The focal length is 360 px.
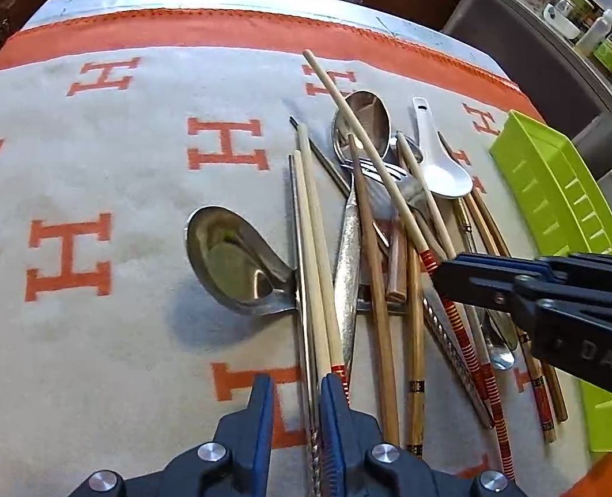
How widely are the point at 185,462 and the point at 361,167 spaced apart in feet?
0.587

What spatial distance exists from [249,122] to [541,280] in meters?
0.185

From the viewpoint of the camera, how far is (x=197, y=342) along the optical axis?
0.142m

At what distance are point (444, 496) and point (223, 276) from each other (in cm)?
10.5

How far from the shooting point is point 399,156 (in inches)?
8.52

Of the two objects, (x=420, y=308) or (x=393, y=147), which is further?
(x=393, y=147)

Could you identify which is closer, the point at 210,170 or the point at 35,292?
the point at 35,292

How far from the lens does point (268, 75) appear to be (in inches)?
9.73

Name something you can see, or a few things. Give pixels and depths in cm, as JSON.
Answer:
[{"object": "orange-and-white cloth", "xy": [74, 154], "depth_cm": 16.9}, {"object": "thin metal chopstick", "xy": [314, 454], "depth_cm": 13.0}, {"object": "wide steel spoon", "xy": [230, 264], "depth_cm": 13.6}]

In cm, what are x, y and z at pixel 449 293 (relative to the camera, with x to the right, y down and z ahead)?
(6.7, 2.0, 15.6)

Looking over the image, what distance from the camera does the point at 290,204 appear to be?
0.628 ft

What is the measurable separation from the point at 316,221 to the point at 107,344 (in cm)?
11.6

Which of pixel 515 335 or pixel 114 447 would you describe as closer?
pixel 114 447

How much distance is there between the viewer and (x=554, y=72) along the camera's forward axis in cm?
60.4

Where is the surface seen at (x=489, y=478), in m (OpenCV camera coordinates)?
(0.042, 0.049, 0.058)

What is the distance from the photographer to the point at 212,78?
0.752ft

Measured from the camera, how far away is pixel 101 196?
6.36 inches

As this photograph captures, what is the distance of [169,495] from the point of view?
53 mm
